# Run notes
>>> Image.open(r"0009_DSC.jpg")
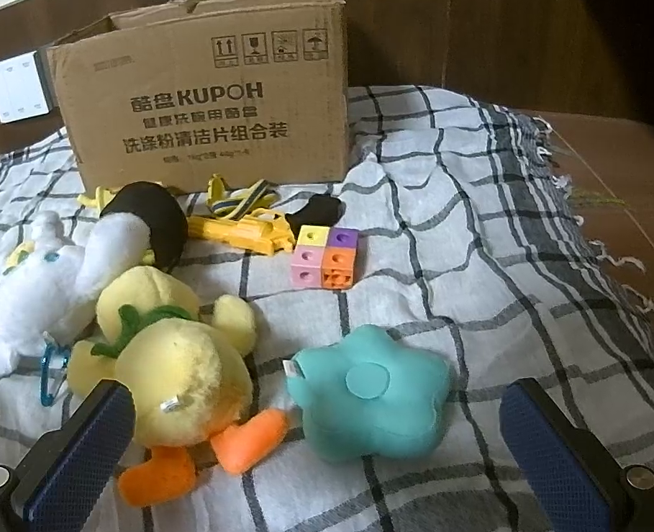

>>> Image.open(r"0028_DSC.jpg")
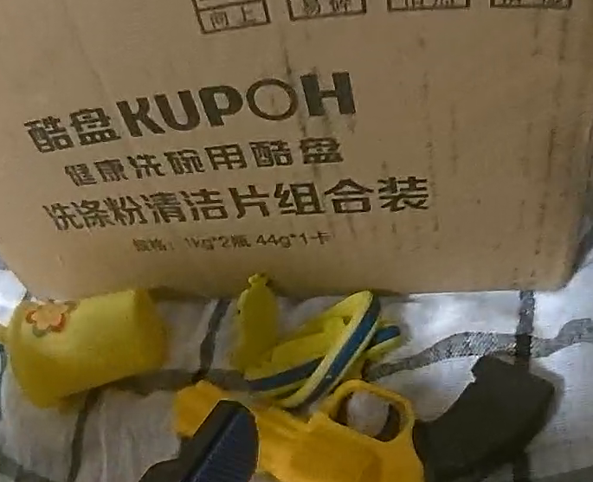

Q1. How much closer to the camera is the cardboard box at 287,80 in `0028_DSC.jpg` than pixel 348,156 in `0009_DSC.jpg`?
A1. 23.7 cm.

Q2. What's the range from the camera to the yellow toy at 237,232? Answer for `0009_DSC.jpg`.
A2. 31.1 cm.

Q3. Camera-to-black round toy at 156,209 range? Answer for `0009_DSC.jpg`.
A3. 28.1 cm.

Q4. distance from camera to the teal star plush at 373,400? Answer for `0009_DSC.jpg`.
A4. 19.9 cm.

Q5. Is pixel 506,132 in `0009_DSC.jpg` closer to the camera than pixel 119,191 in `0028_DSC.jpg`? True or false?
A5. False.

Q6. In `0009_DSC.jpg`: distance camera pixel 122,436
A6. 9.2 cm.

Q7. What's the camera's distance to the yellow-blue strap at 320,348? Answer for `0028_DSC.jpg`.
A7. 17.0 cm.

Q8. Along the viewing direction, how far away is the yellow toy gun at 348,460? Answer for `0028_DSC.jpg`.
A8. 14.5 cm.

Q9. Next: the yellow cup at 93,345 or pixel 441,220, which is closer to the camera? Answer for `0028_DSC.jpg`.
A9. Pixel 441,220.

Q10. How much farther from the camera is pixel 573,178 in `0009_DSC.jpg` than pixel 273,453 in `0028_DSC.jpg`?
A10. 25.0 cm.

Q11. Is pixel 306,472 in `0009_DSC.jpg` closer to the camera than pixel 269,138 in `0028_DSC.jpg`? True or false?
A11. False.

